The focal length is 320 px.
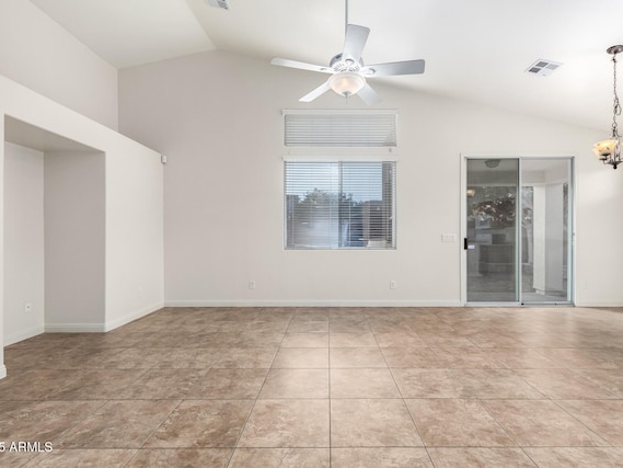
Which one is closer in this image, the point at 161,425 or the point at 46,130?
the point at 161,425

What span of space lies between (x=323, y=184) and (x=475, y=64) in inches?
108

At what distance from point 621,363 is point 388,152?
392 centimetres

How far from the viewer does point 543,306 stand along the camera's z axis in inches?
207

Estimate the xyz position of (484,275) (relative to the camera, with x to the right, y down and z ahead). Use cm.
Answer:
(295, 71, 535)

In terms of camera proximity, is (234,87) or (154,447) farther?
(234,87)

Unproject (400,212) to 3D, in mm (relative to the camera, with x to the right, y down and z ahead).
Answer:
(1500, -370, 5357)

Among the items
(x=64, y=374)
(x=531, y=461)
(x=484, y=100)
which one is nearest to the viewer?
(x=531, y=461)

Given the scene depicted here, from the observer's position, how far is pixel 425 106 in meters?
5.34

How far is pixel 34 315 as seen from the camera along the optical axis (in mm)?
4093

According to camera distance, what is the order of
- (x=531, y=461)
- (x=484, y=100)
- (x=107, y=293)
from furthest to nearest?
(x=484, y=100) → (x=107, y=293) → (x=531, y=461)

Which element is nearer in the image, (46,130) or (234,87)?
(46,130)

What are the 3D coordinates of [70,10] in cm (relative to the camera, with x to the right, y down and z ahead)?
(-300, -280, 417)

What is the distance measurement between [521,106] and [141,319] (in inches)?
261

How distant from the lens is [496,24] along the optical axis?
11.0 ft

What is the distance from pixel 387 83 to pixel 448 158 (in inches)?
63.2

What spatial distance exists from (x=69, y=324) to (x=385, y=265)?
4.49 m

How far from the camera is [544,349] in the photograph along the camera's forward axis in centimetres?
332

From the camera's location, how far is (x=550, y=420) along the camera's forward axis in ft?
6.67

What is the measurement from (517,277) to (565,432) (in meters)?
3.94

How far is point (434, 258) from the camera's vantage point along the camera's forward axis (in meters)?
5.33

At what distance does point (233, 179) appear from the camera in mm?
5496

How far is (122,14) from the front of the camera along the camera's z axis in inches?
173
